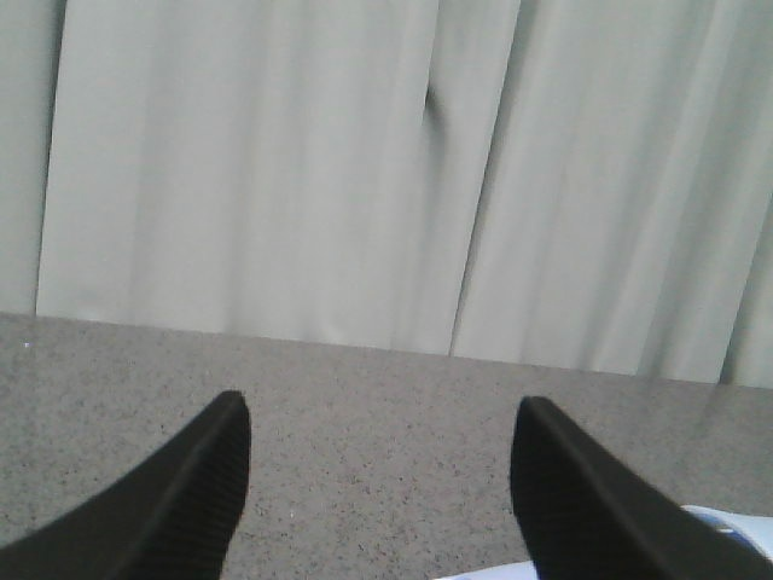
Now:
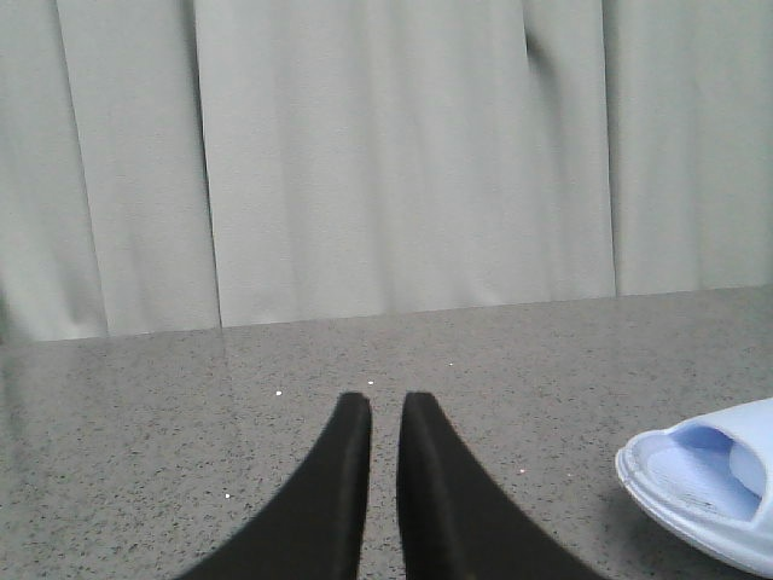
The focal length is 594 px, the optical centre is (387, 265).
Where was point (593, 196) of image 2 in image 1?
[451, 262]
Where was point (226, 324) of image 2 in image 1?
[41, 313]
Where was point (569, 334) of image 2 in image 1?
[397, 398]
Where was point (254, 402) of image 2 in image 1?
[49, 441]
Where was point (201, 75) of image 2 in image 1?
[64, 40]
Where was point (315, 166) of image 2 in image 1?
[181, 169]
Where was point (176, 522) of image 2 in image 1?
out of view
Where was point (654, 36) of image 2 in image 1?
[539, 131]
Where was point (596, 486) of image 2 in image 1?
out of view
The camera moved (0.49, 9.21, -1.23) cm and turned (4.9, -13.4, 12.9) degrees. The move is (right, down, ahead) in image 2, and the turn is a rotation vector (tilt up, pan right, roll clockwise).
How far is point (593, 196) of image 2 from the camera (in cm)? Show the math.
In image 1: (451, 262)
Lens distortion: small
With the camera's turn undone = (451, 262) rotated by (-4.9, 13.4, -12.9) degrees = (601, 283)
Disparity in y = 283 - 196 = 87 px
Pixels from centre = 283 - 265 = 18 px
Depth = (focal length * move down - pixels from centre * move ahead) / disparity = (594 * 9.21 - 18 * (-1.23)) / 87 = (5470.74 - (-22.14)) / 87 = 5492.88 / 87 = 63.1 cm
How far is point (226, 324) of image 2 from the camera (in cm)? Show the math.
In image 1: (41, 313)
Lens distortion: small
With the camera's turn undone = (41, 313) rotated by (-4.9, 13.4, -12.9) degrees = (225, 413)
Disparity in y = 413 - 324 = 89 px
Pixels from centre = 413 - 265 = 148 px
Depth = (focal length * move down - pixels from centre * move ahead) / disparity = (594 * 9.21 - 148 * (-1.23)) / 89 = (5470.74 - (-182.04)) / 89 = 5652.78 / 89 = 63.5 cm
